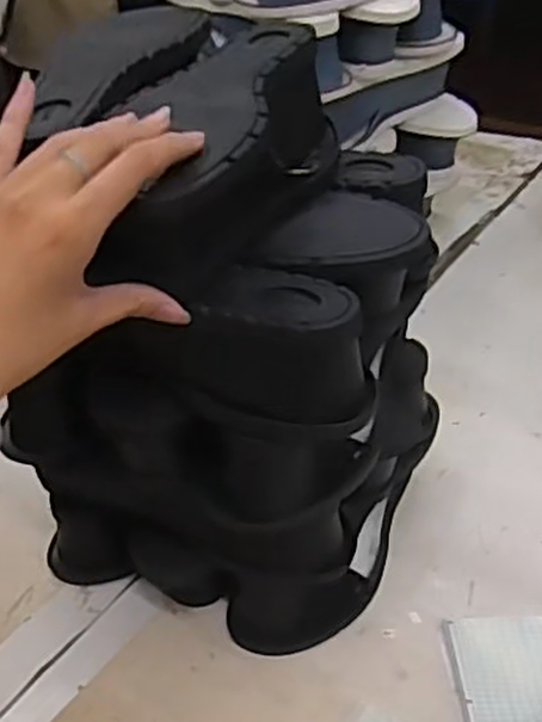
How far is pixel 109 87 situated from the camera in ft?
1.672

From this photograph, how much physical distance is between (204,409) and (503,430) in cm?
39.6

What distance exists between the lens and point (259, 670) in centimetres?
57.0

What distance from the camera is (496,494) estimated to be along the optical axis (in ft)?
2.362

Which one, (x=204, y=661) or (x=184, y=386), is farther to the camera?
(x=204, y=661)

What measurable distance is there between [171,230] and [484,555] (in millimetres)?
391

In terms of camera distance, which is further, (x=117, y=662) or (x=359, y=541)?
(x=359, y=541)

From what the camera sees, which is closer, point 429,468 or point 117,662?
point 117,662

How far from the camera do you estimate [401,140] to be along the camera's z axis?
3.278 feet

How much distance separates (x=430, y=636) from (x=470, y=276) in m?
0.505

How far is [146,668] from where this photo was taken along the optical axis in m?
0.570

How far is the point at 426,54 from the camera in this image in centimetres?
92.4

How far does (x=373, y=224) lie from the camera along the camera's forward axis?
52.3cm

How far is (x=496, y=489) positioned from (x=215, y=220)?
1.284ft

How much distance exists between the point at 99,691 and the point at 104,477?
157 mm

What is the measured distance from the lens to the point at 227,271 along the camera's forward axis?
48.2cm

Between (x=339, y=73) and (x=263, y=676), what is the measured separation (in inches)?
23.01

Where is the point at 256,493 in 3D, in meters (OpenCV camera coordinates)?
(-0.009, 0.084, 0.503)

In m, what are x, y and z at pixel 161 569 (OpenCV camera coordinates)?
(-0.081, 0.156, 0.589)

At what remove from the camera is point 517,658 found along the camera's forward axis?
1.891ft

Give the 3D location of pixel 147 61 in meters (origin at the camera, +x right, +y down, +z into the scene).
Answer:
(-0.078, -0.181, 0.549)

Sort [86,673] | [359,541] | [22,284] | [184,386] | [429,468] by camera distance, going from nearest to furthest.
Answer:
[22,284], [184,386], [86,673], [359,541], [429,468]

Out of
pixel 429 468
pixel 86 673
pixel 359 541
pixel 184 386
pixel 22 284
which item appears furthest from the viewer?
pixel 429 468
